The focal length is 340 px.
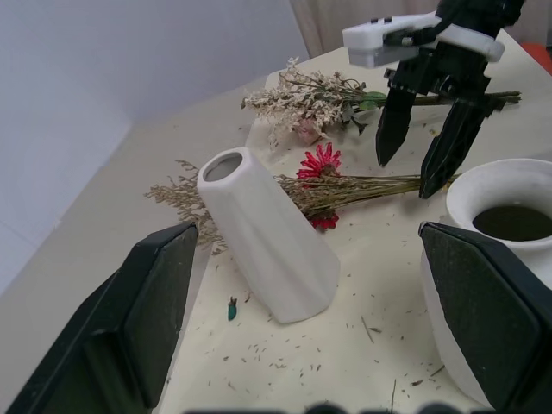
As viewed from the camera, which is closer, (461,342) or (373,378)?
(461,342)

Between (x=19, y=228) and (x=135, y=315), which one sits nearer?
(x=135, y=315)

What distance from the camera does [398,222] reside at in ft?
0.835

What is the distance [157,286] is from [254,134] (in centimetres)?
41.4

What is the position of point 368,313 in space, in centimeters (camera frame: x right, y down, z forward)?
(5.8, 6.6, 21.4)

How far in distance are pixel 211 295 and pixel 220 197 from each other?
127 millimetres

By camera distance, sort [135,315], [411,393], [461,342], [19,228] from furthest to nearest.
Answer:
1. [19,228]
2. [411,393]
3. [461,342]
4. [135,315]

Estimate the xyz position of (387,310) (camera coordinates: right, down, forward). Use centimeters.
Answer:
(6.9, 6.3, 21.0)

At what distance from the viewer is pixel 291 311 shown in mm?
222

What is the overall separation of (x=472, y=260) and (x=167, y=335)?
2.83 inches

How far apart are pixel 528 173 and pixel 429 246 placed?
0.079 m

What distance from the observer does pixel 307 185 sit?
10.23 inches

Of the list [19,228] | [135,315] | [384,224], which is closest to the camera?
[135,315]

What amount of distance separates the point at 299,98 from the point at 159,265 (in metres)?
0.335

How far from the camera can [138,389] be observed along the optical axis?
0.218ft

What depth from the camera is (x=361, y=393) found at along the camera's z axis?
7.22 inches

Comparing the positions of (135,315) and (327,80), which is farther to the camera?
(327,80)

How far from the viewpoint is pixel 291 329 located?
23.0 centimetres

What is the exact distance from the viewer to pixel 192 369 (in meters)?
0.243

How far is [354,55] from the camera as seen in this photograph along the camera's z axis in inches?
8.41

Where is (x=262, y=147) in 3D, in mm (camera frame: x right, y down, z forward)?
(-17, -77, 430)

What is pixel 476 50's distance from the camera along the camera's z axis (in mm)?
209

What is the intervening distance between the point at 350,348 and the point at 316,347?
0.022m
